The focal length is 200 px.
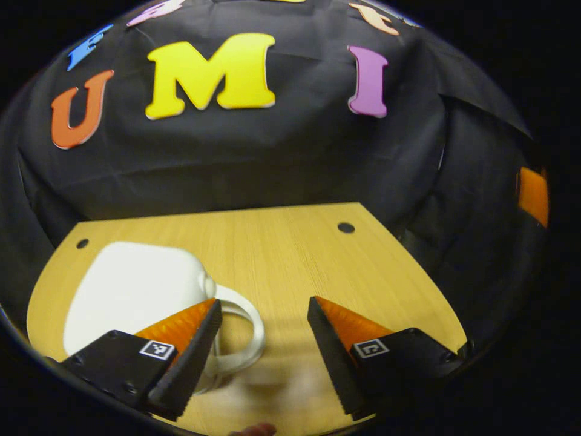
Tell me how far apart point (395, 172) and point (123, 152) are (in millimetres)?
917

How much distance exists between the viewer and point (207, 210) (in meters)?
0.559

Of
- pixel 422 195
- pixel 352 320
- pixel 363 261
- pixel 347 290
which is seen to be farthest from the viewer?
pixel 422 195

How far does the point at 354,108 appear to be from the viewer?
0.477m

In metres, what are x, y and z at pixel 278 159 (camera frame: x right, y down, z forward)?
(-0.031, -0.189, 0.524)

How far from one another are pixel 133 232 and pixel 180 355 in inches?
22.25

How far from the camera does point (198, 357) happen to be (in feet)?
0.224

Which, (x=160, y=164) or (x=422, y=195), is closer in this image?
(x=160, y=164)

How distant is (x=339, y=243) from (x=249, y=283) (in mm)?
262

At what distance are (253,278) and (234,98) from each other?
490 millimetres

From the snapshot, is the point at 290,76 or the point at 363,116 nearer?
the point at 290,76

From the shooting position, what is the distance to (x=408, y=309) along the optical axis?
0.311 meters

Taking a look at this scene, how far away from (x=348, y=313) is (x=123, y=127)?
63.4 centimetres

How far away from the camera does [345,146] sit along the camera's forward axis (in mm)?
554

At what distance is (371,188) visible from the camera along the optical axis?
67.8 centimetres

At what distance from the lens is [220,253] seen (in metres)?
0.428

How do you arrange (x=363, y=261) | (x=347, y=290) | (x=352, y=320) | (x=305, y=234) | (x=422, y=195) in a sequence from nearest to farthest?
(x=352, y=320), (x=347, y=290), (x=363, y=261), (x=305, y=234), (x=422, y=195)

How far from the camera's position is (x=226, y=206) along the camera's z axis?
0.571 m

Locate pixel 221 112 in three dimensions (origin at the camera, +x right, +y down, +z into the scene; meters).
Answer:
(-0.167, -0.307, 0.396)

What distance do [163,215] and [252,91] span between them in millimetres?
499

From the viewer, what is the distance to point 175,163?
43.4 cm

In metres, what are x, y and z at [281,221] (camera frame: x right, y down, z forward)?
(-0.025, 0.011, 0.560)

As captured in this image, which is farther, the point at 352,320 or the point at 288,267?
the point at 288,267
